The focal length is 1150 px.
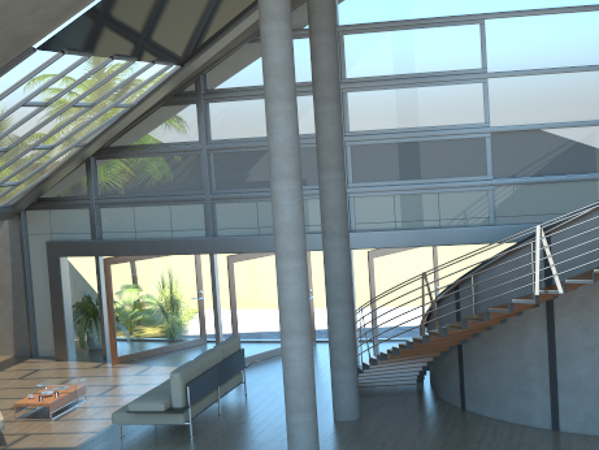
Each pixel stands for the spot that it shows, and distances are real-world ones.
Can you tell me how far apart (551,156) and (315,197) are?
4.05 m

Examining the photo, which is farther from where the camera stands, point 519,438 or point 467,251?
point 467,251

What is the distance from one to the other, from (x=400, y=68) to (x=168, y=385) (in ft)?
21.5

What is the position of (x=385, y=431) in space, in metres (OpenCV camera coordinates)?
(1.14, 2.73, 15.27)

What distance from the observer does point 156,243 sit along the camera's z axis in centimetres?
2070

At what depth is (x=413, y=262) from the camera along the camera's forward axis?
20389 millimetres

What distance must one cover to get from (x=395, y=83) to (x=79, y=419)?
749 cm

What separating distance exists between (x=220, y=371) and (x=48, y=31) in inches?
221

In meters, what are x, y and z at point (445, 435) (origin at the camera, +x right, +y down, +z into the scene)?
(1.88, 2.72, 14.88)

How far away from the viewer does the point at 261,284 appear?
20.6 m

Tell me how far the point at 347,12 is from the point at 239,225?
13.6 feet

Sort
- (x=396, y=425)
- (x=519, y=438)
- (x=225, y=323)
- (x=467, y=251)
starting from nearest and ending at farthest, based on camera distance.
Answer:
(x=519, y=438)
(x=396, y=425)
(x=225, y=323)
(x=467, y=251)

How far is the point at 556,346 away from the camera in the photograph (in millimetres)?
14576

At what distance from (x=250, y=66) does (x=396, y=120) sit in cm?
276

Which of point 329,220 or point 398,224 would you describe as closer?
point 329,220

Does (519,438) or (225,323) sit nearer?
(519,438)

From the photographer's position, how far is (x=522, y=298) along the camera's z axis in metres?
13.6

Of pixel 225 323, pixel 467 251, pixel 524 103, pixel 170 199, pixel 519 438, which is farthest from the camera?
pixel 467 251

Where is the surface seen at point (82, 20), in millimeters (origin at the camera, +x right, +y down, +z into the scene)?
(-2641, -2492, 14070)

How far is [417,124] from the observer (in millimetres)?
19372

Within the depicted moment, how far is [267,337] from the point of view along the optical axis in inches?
817

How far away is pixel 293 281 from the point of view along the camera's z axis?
13.5m

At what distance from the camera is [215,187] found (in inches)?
807
